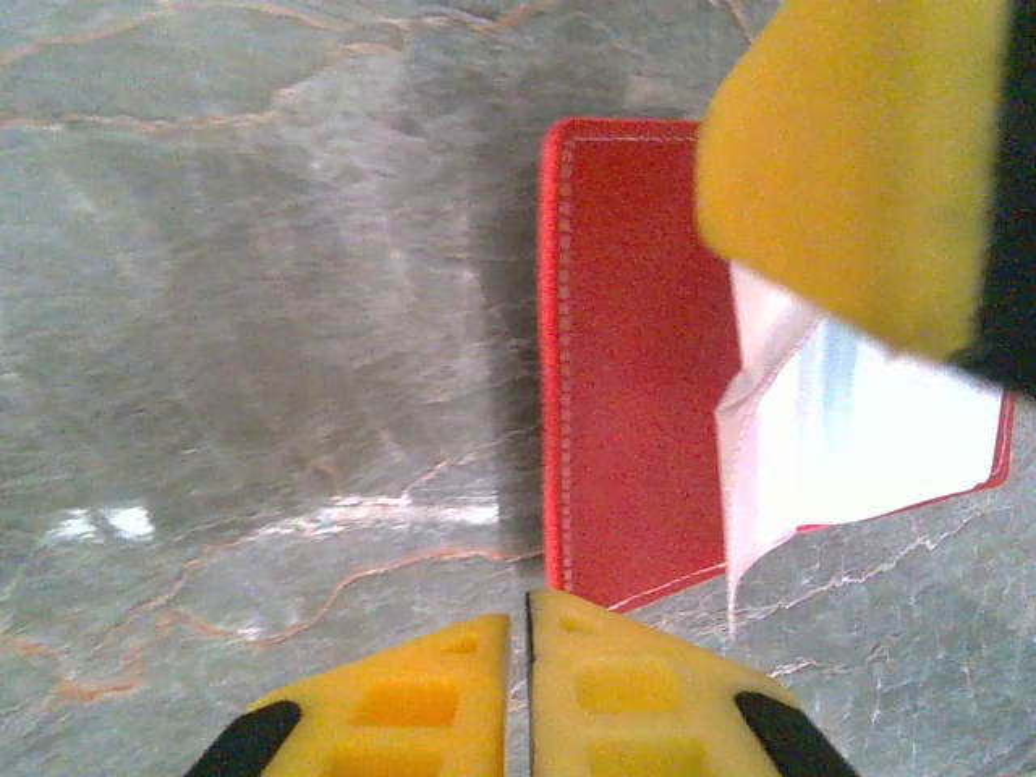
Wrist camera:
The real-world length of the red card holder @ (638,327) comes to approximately 10 centimeters.
